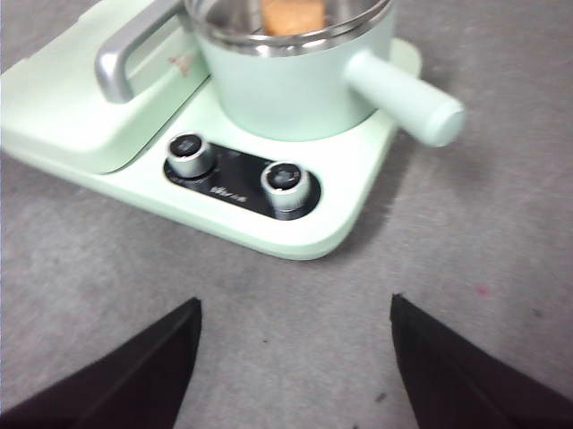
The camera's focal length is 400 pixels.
Query: What's the camera depth reading for the surface at [98, 383]?
Result: 0.08 m
Query: Who is nearer to the camera, the surface at [237, 307] or the surface at [511, 71]?
Result: the surface at [237, 307]
Query: How far away does the surface at [41, 71] sit from the point where this was shot?
Result: 0.38 m
